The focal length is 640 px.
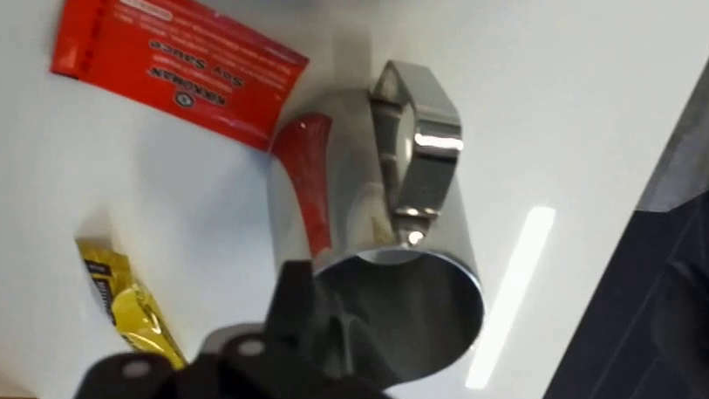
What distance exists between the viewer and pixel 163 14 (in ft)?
0.758

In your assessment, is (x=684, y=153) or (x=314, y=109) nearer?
(x=314, y=109)

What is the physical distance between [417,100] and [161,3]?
0.105m

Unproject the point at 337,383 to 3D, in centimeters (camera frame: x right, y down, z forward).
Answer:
(-0.3, 2.8, 9.7)

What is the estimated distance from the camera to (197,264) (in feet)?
0.985

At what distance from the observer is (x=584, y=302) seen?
0.336 metres

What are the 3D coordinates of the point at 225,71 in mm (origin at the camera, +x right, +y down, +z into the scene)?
(-49, -49, 245)

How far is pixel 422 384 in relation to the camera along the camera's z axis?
0.363m

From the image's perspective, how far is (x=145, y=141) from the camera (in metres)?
0.262

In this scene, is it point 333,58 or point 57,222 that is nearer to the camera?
point 333,58

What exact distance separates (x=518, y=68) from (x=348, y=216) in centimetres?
10.8

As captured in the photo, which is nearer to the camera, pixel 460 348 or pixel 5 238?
pixel 460 348

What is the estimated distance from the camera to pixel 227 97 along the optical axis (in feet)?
0.824

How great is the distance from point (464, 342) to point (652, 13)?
14.8cm

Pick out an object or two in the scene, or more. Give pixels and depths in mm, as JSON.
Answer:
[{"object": "red packet", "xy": [174, 47], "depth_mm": 238}]

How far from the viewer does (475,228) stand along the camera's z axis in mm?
301

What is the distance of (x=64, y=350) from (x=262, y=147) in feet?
0.521

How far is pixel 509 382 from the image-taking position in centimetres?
36.8
